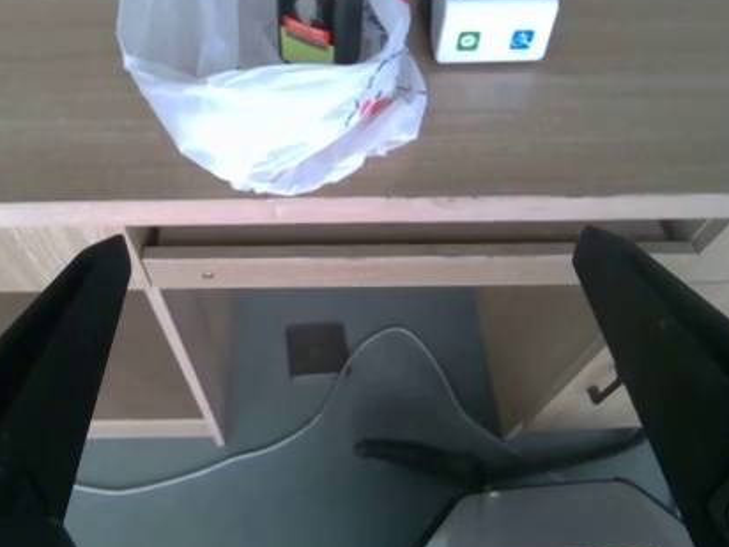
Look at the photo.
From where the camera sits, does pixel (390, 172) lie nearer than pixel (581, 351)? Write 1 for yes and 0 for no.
1

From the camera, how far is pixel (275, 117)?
Around 0.364 meters.

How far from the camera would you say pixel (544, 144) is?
Around 0.463 meters.

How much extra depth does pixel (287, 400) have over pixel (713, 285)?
Around 0.443 meters.

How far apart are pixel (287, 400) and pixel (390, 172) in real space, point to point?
Around 0.699 meters.

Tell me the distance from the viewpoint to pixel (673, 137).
Around 0.480 meters.

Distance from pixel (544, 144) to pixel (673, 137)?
Around 0.102 meters.

